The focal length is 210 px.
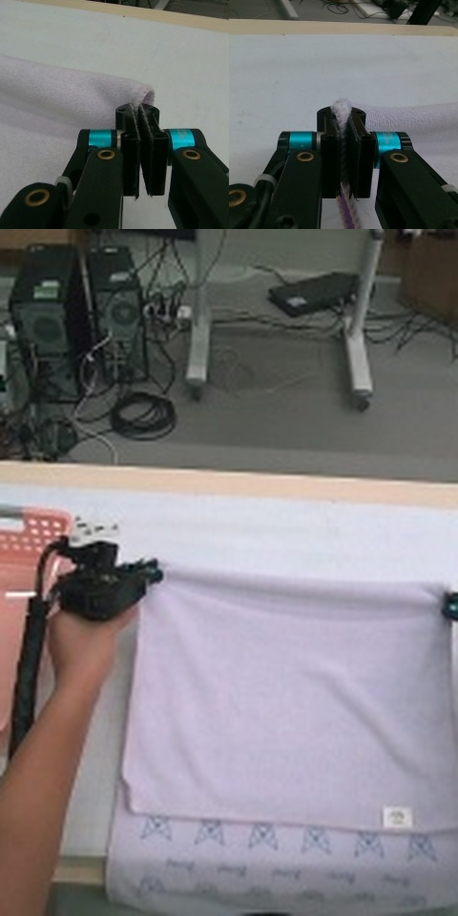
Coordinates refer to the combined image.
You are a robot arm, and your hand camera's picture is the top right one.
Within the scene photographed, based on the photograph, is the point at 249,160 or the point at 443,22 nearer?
the point at 249,160

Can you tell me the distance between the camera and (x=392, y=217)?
70 millimetres

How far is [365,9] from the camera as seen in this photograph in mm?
2045

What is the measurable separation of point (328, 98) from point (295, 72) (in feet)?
0.168

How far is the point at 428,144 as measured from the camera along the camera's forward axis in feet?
0.710

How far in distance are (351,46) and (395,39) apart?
0.101m

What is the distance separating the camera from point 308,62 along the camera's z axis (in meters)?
0.251

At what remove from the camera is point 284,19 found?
1.521 metres

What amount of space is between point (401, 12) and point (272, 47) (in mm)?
2181

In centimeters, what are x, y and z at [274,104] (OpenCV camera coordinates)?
(-6.7, -1.0, 19.2)

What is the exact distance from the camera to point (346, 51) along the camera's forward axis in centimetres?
29.4

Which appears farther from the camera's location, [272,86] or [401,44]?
[401,44]

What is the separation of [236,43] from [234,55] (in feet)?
0.080

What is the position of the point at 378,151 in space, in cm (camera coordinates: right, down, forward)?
(1.3, 1.4, 8.4)

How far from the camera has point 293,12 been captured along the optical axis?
1.519m

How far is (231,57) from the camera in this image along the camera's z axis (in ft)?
0.701

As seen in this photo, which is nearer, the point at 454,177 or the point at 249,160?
the point at 249,160
